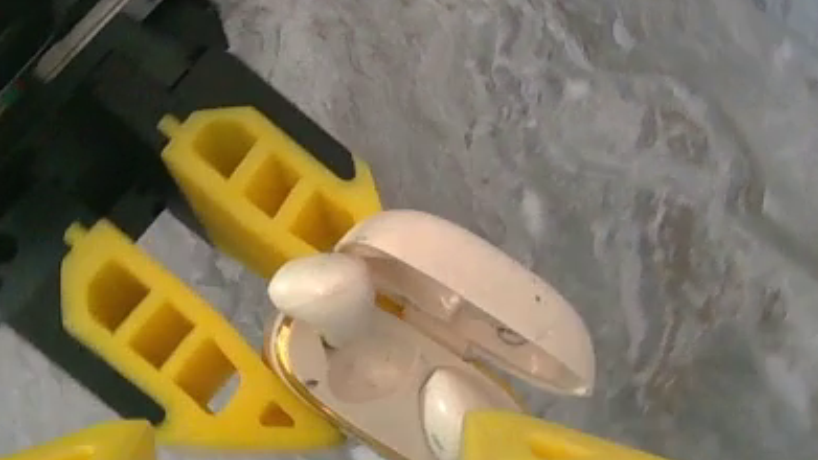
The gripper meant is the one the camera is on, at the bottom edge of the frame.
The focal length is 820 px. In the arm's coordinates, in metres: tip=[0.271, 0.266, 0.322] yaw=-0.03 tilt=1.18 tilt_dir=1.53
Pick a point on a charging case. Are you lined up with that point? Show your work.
Charging case: at (461, 306)
Spot straight below the gripper: below the picture
Gap right in the picture ≈ 0.031 m
Gap up in the picture ≈ 0.047 m
Picture right, in the arm's axes = (cos(yaw), sin(yaw)) = (cos(-0.03), sin(-0.03)) = (1.000, -0.030)
Picture up, in the arm's axes = (-sin(yaw), cos(yaw)) = (0.030, 1.000)
Move = gap right × picture right + gap up × picture up = 0.031 × (1.000, -0.030) + 0.047 × (0.030, 1.000) = (0.032, 0.046) m
Target = tip + move = (0.271, 0.266) + (0.032, 0.046) = (0.303, 0.312) m
Length of the move = √(0.032² + 0.046²) = 0.056 m
Lined up (within 0.02 m)? 0.056 ≥ 0.02, so no
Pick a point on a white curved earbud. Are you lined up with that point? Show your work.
White curved earbud: at (327, 291)
Spot straight below the gripper: below the picture
Gap right in the picture ≈ 0.005 m
Gap up in the picture ≈ 0.045 m
Picture right, in the arm's axes = (cos(yaw), sin(yaw)) = (cos(-0.03), sin(-0.03)) = (1.000, -0.030)
Picture up, in the arm's axes = (-sin(yaw), cos(yaw)) = (0.030, 1.000)
Move = gap right × picture right + gap up × picture up = 0.005 × (1.000, -0.030) + 0.045 × (0.030, 1.000) = (0.006, 0.045) m
Target = tip + move = (0.271, 0.266) + (0.006, 0.045) = (0.277, 0.311) m
Length of the move = √(0.006² + 0.045²) = 0.045 m
Lined up (within 0.02 m)? 0.045 ≥ 0.02, so no
